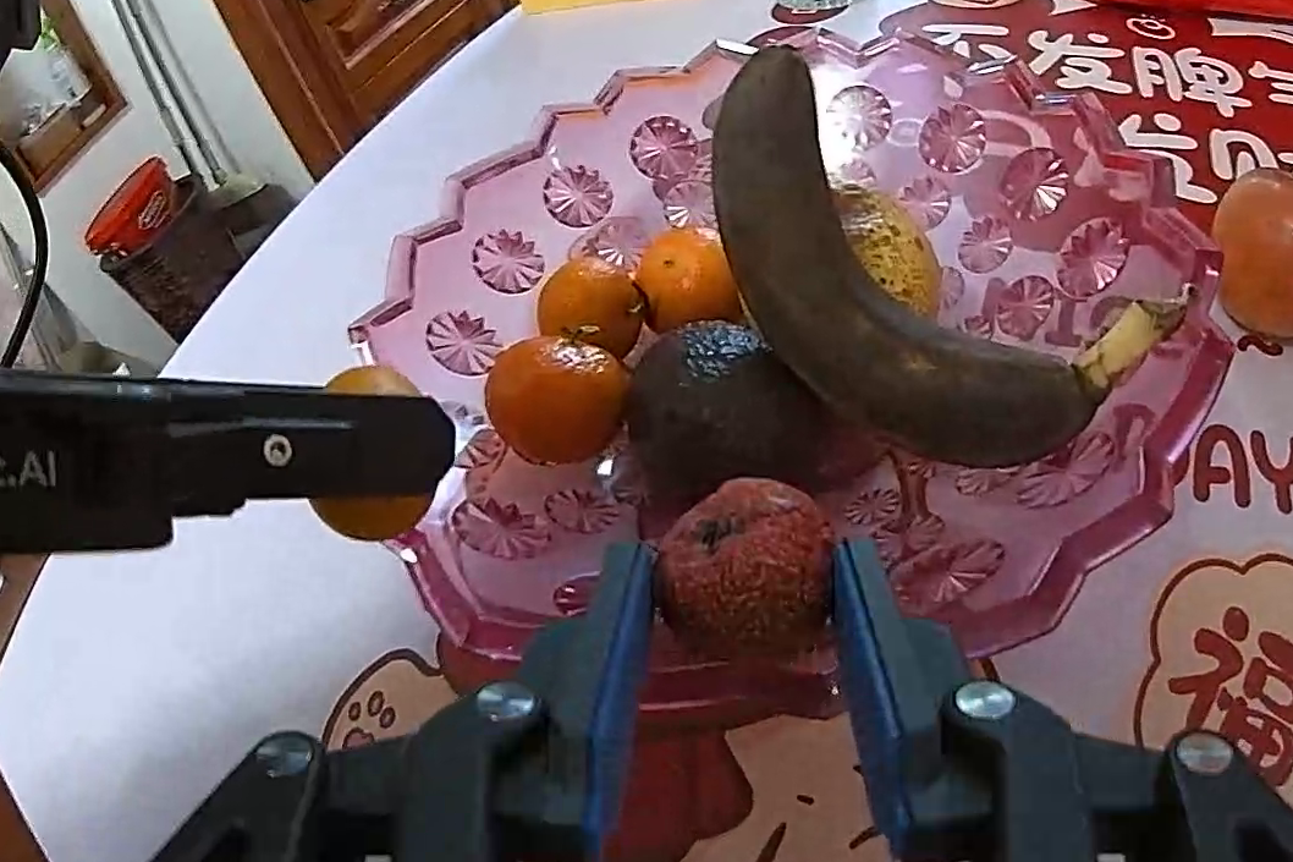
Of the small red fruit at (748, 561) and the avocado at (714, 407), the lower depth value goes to the small red fruit.
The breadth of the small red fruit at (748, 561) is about 1 in.
